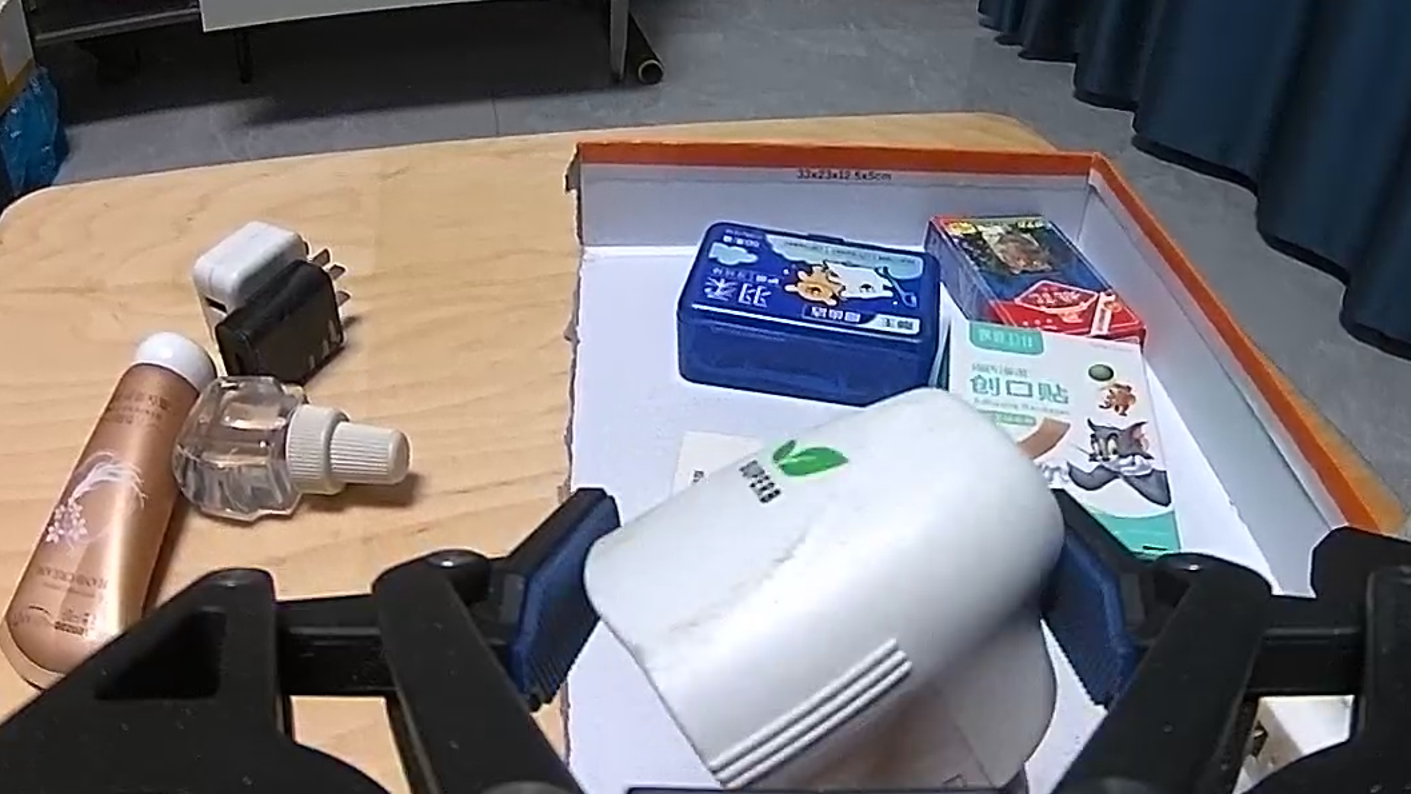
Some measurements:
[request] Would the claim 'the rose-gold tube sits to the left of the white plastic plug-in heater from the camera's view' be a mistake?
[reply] No.
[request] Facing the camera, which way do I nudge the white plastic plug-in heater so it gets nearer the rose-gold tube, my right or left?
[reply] Right.
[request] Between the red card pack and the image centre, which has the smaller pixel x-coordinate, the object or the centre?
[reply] The centre.
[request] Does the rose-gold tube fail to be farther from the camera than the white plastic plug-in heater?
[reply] No.
